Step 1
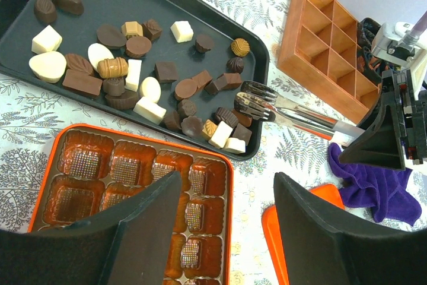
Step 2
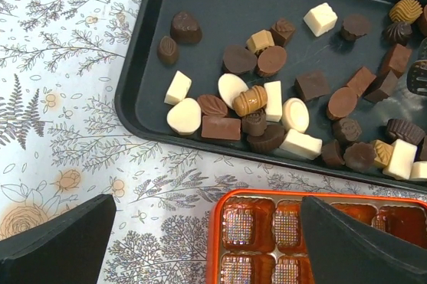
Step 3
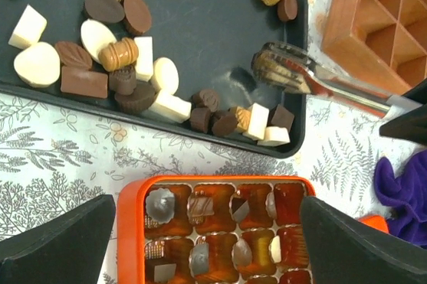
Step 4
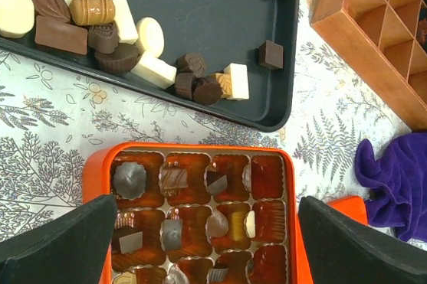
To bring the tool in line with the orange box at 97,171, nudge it left.
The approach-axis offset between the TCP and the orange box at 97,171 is 59 millimeters.
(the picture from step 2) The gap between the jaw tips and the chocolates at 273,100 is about 191 millimeters.
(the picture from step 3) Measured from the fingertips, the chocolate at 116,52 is 176 millimeters away.
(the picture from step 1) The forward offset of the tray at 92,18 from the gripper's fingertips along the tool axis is 253 millimeters.
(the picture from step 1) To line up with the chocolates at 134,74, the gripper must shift left.
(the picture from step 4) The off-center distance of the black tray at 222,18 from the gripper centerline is 13 millimeters to the right.
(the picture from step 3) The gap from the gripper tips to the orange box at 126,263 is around 137 millimeters.
